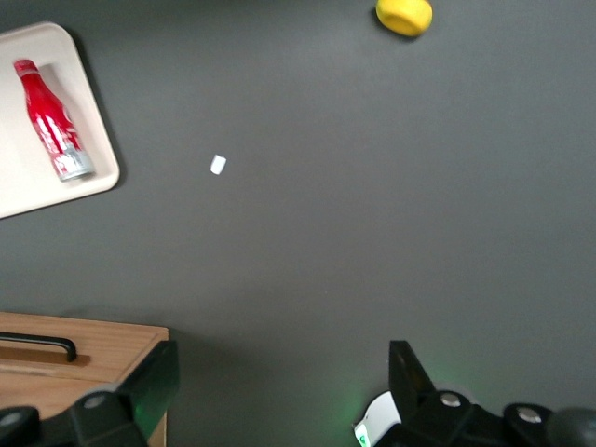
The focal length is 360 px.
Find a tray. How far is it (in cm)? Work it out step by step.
Position in the image: (24, 182)
Edge pixels: (17, 31), (62, 202)
Span in the image = √((62 − 17)² + (202 − 31)²) = 177 px
True span ≈ 27.5 cm
Depth = focal length × true span / span in the image = 360 × 27.5 / 177 = 55.9 cm
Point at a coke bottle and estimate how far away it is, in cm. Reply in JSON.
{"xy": [55, 122], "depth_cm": 56.0}
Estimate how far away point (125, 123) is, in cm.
59.4
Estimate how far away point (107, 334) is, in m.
0.620
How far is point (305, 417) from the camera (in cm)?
70.4
